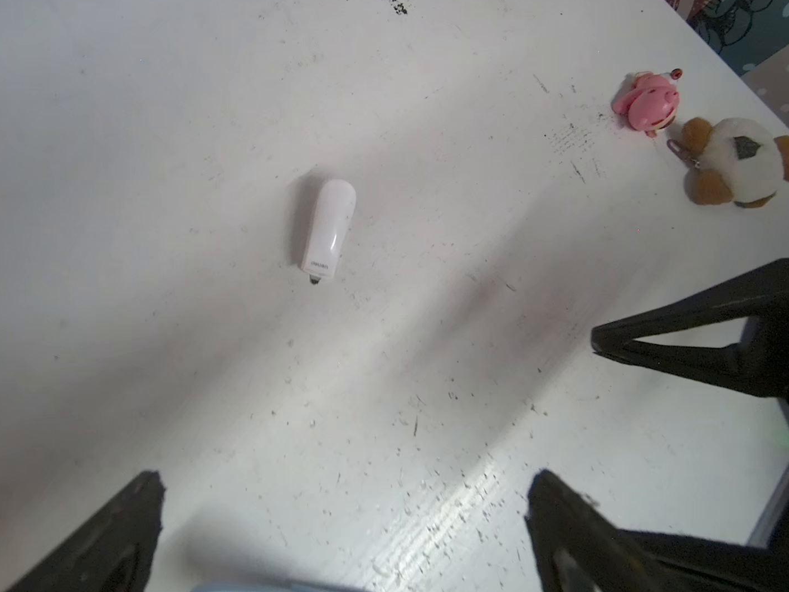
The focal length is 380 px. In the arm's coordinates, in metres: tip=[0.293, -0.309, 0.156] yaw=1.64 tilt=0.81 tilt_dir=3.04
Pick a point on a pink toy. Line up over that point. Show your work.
Pink toy: pixel (648, 105)
Going straight down, the gripper lands at: (297, 445)
Error right in the picture ≈ 0.296 m
Error up in the picture ≈ 0.252 m
Picture right, in the arm's axes = (cos(yaw), sin(yaw)) = (cos(1.64), sin(1.64)) = (-0.069, 0.998)
Picture up, in the arm's axes = (-sin(yaw), cos(yaw)) = (-0.998, -0.069)
Move = error right × picture right + error up × picture up = 0.296 × (-0.069, 0.998) + 0.252 × (-0.998, -0.069) = (-0.272, 0.278) m
Target = tip + move = (0.293, -0.309) + (-0.272, 0.278) = (0.021, -0.031) m
Distance to move = √((-0.272)² + 0.278²) = 0.389 m
Lined up before the move (within 0.02 m)? 0.389 ≥ 0.02, so no
